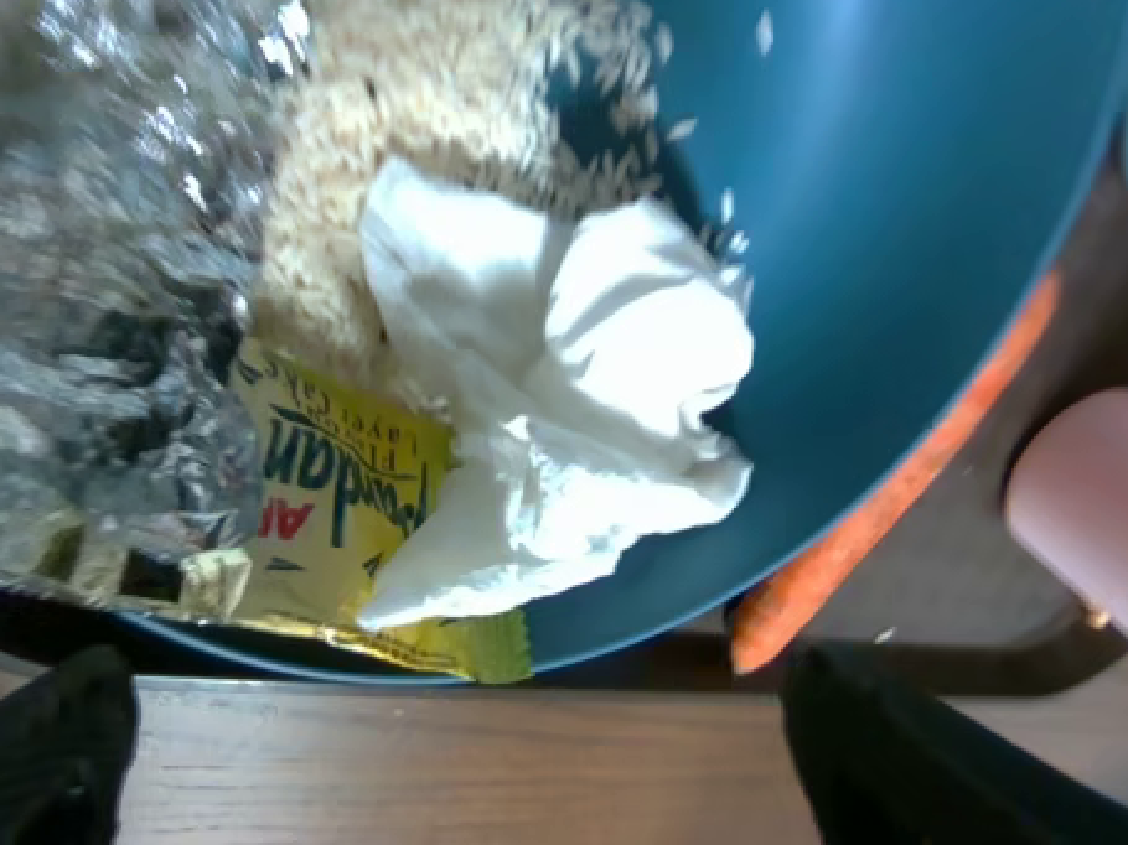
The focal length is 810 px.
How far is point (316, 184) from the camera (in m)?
0.144
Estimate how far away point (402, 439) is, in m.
0.157
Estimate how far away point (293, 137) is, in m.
0.139
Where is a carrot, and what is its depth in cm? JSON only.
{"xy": [779, 608], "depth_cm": 22.6}
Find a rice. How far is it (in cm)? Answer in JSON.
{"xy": [447, 28], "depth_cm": 14.1}
